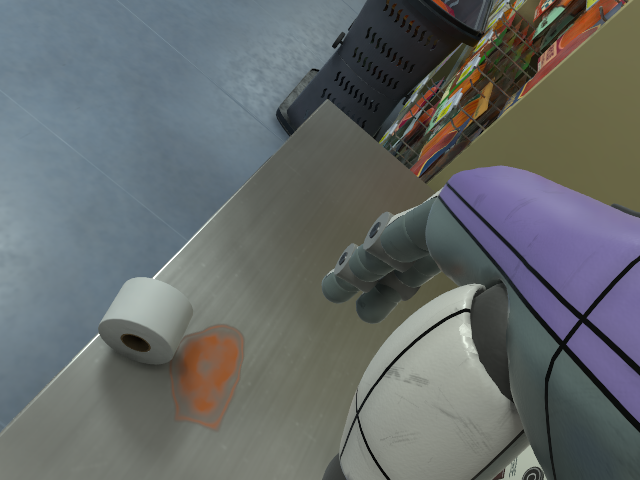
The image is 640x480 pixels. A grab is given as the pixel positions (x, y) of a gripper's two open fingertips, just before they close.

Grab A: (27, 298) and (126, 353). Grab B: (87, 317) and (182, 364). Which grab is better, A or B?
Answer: B

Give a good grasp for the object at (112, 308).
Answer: [[102, 301], [187, 345]]

